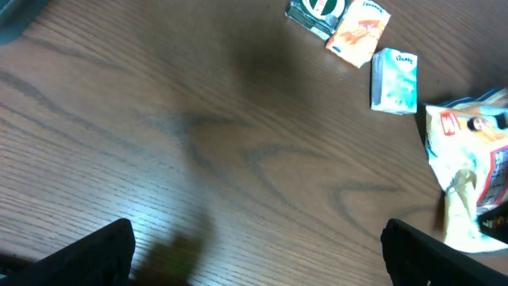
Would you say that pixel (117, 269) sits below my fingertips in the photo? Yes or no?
Yes
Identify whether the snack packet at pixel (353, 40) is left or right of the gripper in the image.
Right
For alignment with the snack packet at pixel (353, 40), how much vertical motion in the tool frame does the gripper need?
Up 4.8 cm
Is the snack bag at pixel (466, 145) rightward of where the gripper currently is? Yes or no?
Yes
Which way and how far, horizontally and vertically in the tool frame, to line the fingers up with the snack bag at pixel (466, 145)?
Right 27.7 cm; down 7.8 cm
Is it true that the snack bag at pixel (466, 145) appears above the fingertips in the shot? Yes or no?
Yes
